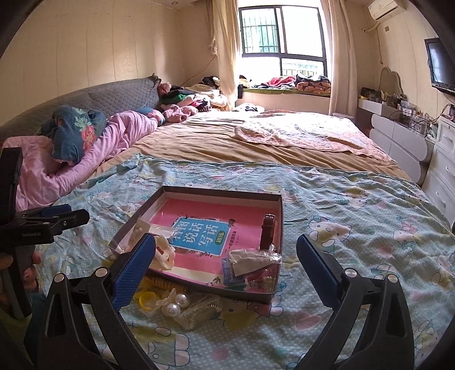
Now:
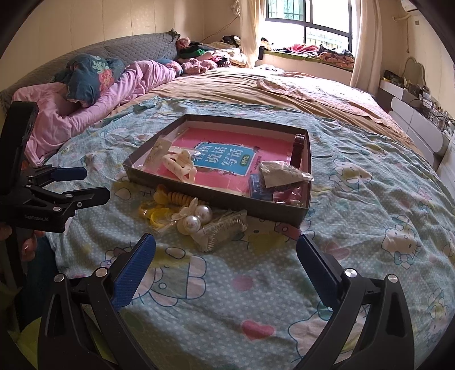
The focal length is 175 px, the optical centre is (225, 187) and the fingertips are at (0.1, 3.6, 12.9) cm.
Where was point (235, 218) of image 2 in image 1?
[209, 304]
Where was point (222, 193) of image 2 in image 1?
[196, 283]
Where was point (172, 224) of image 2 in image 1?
[158, 307]
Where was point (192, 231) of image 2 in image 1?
[174, 316]
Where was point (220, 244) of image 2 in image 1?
[200, 323]
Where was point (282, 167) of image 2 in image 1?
[249, 255]
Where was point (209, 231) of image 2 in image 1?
[188, 316]
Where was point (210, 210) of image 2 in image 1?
[188, 296]
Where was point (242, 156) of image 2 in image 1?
[218, 234]
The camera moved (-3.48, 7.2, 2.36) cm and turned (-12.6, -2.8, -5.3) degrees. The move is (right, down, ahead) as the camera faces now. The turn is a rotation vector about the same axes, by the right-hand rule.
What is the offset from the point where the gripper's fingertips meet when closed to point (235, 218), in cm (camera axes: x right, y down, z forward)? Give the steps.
Match in image 1: (209, 304)
Lens distortion: too large to triangulate
Depth ≈ 20.3 cm
Right of the camera = (x - centre x) * depth / focal length = (235 - 225) * 20.3 / 175 = 1.2 cm
Down from the camera = (y - centre y) * depth / focal length = (218 - 187) * 20.3 / 175 = 3.6 cm
Offset = (right, down, depth) - fingertips = (1.2, 3.6, 20.3) - (0.1, 3.6, 12.9) = (1.1, 0.0, 7.4) cm
Would closing now pinch that exact spot? no
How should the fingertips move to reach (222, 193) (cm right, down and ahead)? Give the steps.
Match in image 1: (196, 283)
Lens distortion: too large to triangulate
Depth ≈ 21.3 cm
Right of the camera = (x - centre x) * depth / focal length = (222 - 225) * 21.3 / 175 = -0.4 cm
Down from the camera = (y - centre y) * depth / focal length = (193 - 187) * 21.3 / 175 = 0.7 cm
Offset = (right, down, depth) - fingertips = (-0.4, 0.7, 21.3) - (0.1, 3.6, 12.9) = (-0.5, -2.9, 8.4) cm
Would closing now pinch that exact spot? no
